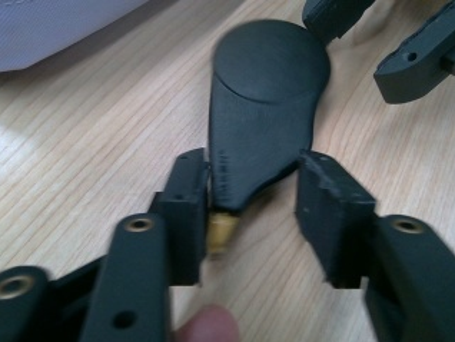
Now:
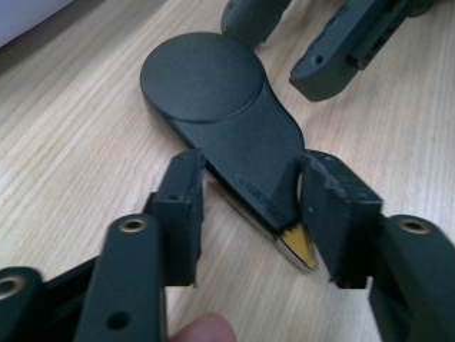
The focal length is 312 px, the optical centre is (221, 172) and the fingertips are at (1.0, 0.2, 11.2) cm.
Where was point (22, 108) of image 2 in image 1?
[89, 102]
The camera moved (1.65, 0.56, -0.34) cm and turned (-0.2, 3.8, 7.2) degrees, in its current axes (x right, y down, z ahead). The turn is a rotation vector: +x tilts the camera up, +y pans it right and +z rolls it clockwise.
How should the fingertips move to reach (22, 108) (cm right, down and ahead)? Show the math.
Same point in image 1: (89, 102)
Lens distortion: small
Without the rotation = (89, 102) rotated by (0.2, -3.8, -7.2) degrees = (56, 118)
Parallax in x = 56 - 22 = 34 px
Pixels from centre = 56 - 221 = -165 px
Depth = (focal length × move right - pixels from centre × move ahead) / parallax = (312 × 1.65 - (-165) × (-0.34)) / 34 = (514.8 - 56.1) / 34 = 458.7 / 34 = 13.5 cm
Right of the camera = (x - centre x) × depth / focal length = (22 - 221) × 13.5 / 312 = -8.6 cm
Down from the camera = (y - centre y) × depth / focal length = (108 - 172) × 13.5 / 312 = -2.8 cm
Offset = (right, down, depth) - fingertips = (-8.6, -2.8, 13.5) - (1.0, 0.2, 11.2) = (-9.6, -3.0, 2.3) cm
Is that point where the fingertips would close? no
